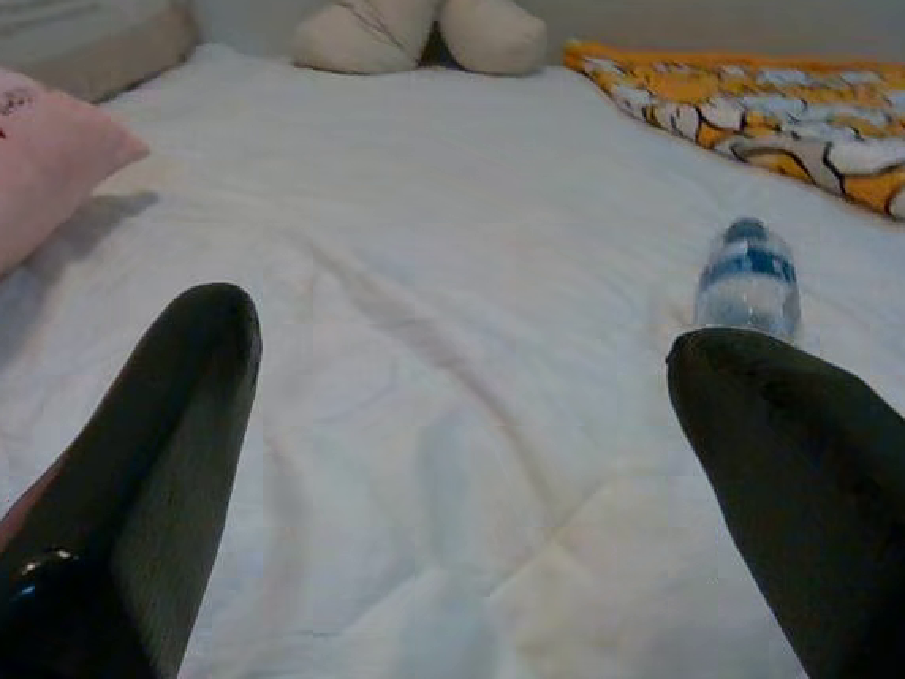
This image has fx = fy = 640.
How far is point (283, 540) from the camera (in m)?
0.281
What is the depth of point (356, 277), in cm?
47.7
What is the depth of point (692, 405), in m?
0.098
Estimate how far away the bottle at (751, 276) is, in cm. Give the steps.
Physical size ≈ 5.9 cm
Edge pixels: (704, 269), (796, 284)
Size in the image = √((796 - 704)² + (284 - 269)²) = 93 px
Distance from the camera = focal length · physical size / size in the image = 640 · 5.9 / 93 = 40.6 cm
